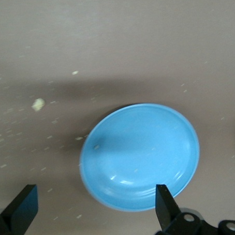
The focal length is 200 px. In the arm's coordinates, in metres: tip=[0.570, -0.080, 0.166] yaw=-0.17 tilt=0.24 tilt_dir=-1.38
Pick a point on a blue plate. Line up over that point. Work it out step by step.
Blue plate: at (139, 155)
Where the gripper would land: (94, 119)
Offset right in the picture: about 0.076 m
Offset up in the picture: about -0.069 m
Picture right, in the arm's axes = (cos(yaw), sin(yaw)) = (cos(-0.17), sin(-0.17)) = (0.986, -0.169)
Picture up, in the arm's axes = (-sin(yaw), cos(yaw)) = (0.169, 0.986)
Move = offset right * picture right + offset up * picture up = 0.076 * (0.986, -0.169) + (-0.069) * (0.169, 0.986) = (0.063, -0.081) m
Target = tip + move = (0.570, -0.080) + (0.063, -0.081) = (0.633, -0.161) m
Length of the move = sqrt(0.063^2 + (-0.081)^2) = 0.103 m
Lined up to begin with (within 0.02 m)? 0.103 >= 0.02, so no
